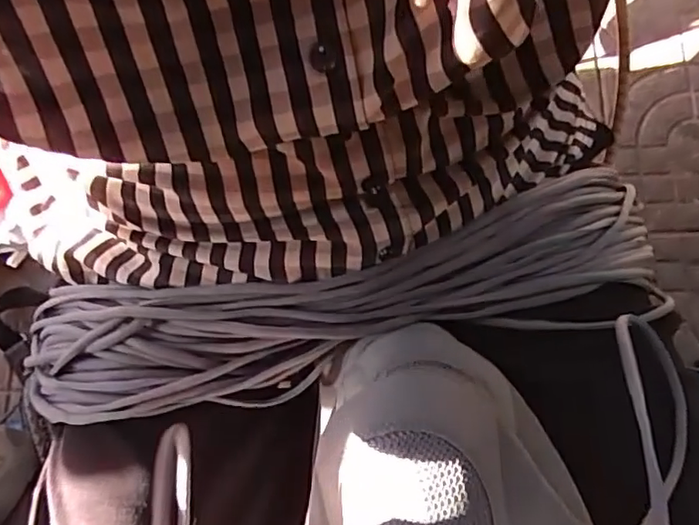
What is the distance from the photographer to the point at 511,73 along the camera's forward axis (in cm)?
28.5

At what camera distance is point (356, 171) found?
0.293 m

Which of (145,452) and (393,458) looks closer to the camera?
(393,458)

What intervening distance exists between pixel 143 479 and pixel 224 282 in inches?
4.80

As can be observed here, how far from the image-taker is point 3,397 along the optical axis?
756mm

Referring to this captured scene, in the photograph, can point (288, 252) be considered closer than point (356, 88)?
No

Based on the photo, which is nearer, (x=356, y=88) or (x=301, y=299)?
(x=356, y=88)

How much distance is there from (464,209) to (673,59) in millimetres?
669

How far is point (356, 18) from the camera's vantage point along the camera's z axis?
233mm

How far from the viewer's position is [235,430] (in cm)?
35.8

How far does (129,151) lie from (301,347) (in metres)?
0.160

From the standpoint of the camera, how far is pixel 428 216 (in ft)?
1.085

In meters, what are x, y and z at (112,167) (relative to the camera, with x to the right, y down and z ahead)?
(-0.123, -0.050, 0.301)

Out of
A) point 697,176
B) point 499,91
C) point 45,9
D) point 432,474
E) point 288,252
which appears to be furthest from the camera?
point 697,176

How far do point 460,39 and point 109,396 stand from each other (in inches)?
11.03

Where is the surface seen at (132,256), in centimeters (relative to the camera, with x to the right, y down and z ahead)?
(-13.2, -0.4, 35.2)

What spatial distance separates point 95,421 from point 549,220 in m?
0.302

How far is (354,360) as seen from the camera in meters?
0.354

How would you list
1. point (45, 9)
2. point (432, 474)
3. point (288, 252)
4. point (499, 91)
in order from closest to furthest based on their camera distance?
1. point (45, 9)
2. point (432, 474)
3. point (499, 91)
4. point (288, 252)

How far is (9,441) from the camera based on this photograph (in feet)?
2.077

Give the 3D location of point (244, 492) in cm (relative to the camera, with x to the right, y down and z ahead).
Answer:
(-6.5, 14.2, 35.7)

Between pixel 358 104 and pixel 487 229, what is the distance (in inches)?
5.69

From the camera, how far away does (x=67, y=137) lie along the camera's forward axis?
229 mm
